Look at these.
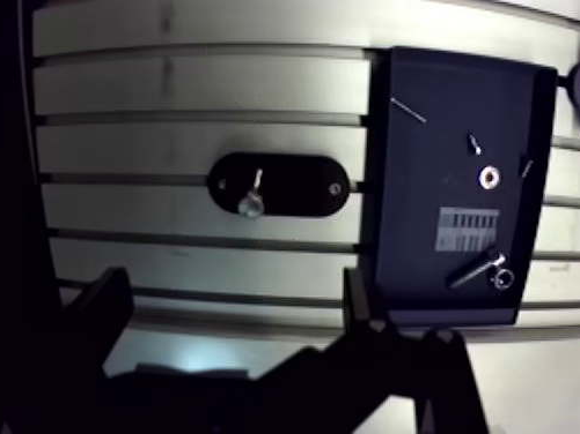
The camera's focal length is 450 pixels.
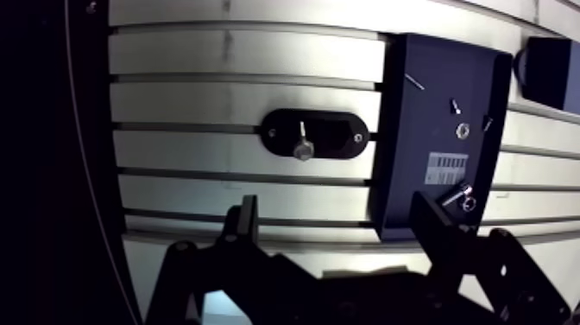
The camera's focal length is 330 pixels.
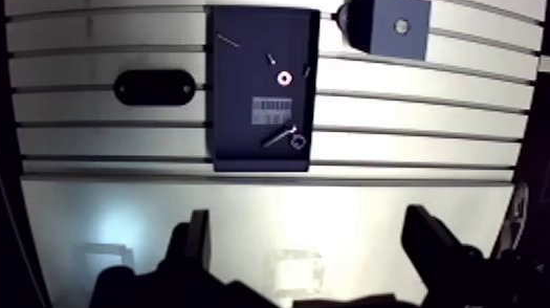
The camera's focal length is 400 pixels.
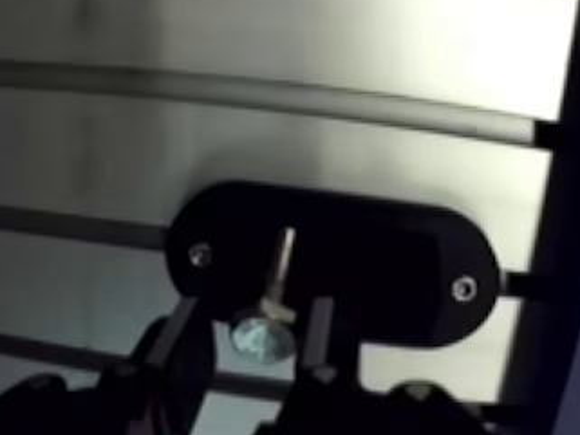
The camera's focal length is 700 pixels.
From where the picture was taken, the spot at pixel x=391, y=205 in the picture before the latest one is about 59 cm away.
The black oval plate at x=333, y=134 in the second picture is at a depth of 31 cm.
